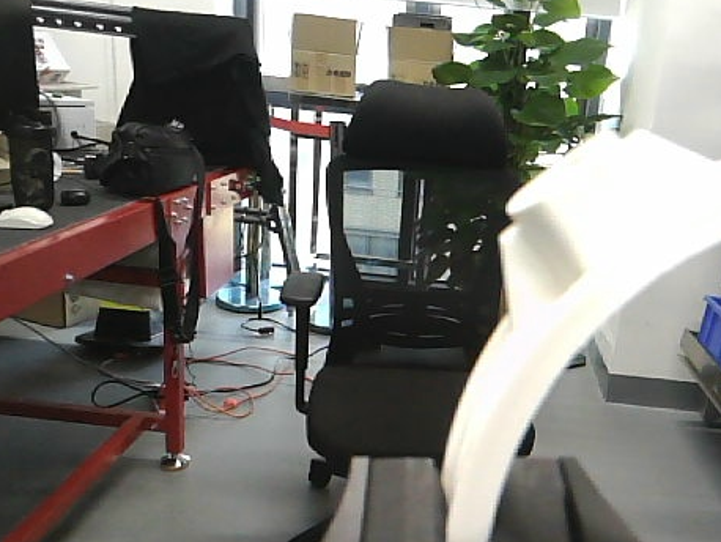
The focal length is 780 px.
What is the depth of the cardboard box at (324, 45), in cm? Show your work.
True span ≈ 27.3 cm
Edges: (322, 94), (326, 18)
Span in pixels = sqrt((326 - 322)^2 + (94 - 18)^2) = 76 px
Distance from the camera = focal length * true span / span in pixels = 780 * 27.3 / 76 = 280.2 cm
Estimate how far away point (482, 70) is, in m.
2.917
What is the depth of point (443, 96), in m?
1.902
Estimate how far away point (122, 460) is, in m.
2.148
